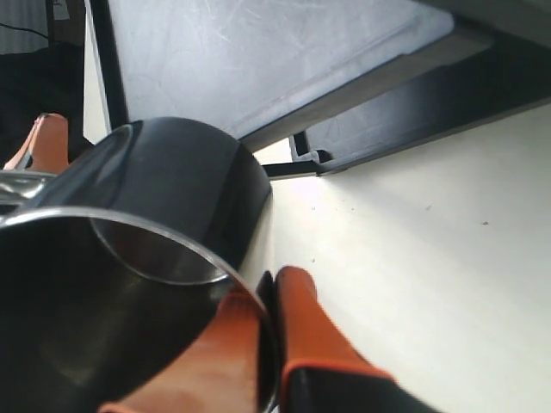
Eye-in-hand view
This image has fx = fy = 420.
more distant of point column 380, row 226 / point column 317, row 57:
Point column 380, row 226.
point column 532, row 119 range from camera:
0.247m.
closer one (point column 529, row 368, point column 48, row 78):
Point column 529, row 368.
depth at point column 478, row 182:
0.275m.
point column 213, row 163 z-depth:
0.115m.
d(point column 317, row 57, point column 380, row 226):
0.222m.
